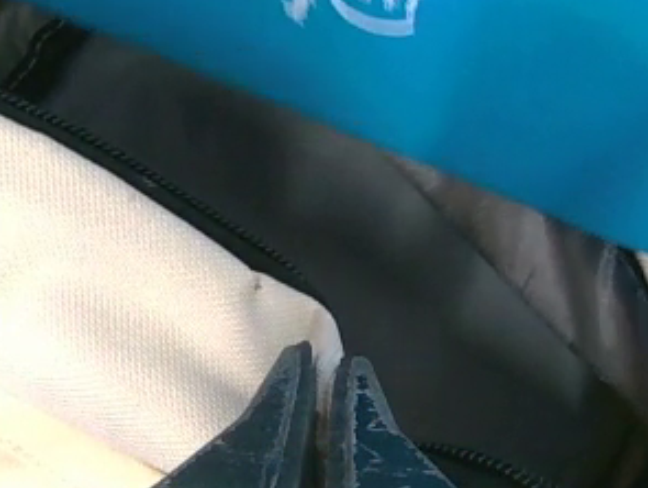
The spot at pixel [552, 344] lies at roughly 31 centimetres from the camera.
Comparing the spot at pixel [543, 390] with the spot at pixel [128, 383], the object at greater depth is the spot at pixel [543, 390].
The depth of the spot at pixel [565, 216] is 22 centimetres.
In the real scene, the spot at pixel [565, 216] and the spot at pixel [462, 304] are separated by 9 centimetres, point to point.
